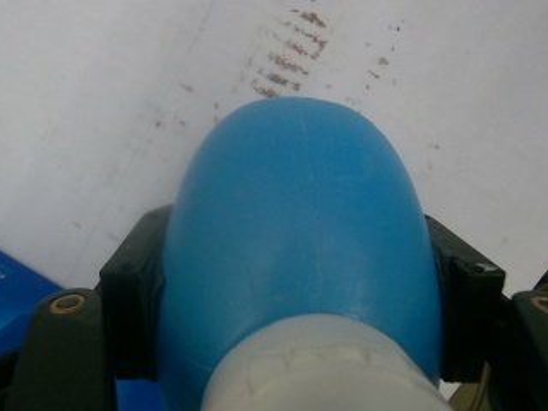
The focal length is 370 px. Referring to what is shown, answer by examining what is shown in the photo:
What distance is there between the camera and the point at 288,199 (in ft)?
0.25

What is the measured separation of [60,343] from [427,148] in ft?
0.84

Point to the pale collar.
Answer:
(321, 363)

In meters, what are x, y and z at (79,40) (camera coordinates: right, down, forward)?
(-0.131, -0.112, 0.241)

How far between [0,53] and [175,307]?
0.27 metres

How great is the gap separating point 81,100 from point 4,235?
4.54 inches

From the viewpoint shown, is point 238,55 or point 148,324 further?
point 238,55

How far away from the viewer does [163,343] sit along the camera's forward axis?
75 mm

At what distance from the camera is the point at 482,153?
0.878 ft

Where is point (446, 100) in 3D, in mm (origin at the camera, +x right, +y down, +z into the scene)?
(116, -72, 260)

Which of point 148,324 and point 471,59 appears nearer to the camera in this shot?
point 148,324

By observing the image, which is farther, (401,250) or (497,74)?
(497,74)

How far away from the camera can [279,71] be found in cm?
25.1

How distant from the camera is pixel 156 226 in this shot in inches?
3.67

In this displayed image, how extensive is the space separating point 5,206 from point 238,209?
25.8 cm

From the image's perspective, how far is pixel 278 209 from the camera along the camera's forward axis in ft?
0.25

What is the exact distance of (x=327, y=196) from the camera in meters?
0.08

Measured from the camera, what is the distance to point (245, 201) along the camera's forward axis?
7.7 centimetres
